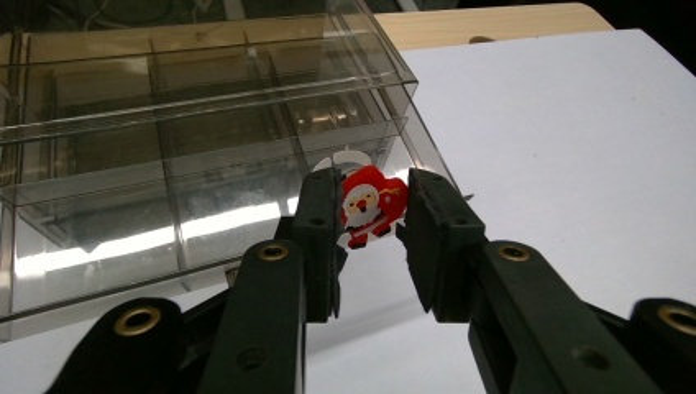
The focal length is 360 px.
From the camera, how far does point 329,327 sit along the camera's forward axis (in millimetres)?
236

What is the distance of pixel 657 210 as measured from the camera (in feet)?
1.110

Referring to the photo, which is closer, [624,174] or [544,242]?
[544,242]

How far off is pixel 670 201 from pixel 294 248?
427 millimetres

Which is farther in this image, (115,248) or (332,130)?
(115,248)

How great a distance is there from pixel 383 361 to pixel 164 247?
6.52 inches

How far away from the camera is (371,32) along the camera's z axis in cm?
24.2

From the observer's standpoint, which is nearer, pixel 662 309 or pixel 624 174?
pixel 662 309

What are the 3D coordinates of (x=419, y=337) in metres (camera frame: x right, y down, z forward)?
(0.049, 0.096, 0.242)

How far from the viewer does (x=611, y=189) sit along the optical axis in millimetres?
342

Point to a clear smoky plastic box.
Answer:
[197,156]

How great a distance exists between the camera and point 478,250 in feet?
0.258

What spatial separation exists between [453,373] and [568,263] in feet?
0.460

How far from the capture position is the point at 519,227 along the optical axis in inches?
11.88

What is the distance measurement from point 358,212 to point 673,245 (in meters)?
0.360

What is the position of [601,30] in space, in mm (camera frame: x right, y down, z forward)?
(377, -248, 525)

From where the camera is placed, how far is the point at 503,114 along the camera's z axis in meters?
0.369

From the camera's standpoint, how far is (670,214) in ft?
1.112
